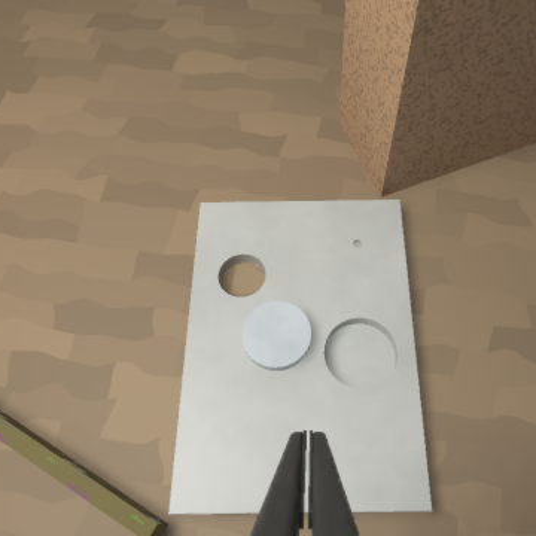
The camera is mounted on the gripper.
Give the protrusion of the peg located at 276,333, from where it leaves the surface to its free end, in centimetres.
0.8 centimetres
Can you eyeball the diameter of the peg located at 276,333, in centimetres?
4.1 centimetres
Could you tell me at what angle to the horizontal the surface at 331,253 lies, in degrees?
0°
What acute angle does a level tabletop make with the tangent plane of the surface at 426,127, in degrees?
90°
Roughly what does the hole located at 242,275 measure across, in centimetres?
3.1 centimetres
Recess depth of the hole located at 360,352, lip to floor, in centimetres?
1.0 centimetres
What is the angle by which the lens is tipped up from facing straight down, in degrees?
27°
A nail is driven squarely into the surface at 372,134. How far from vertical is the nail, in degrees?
90°
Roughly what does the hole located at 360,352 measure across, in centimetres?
4.4 centimetres
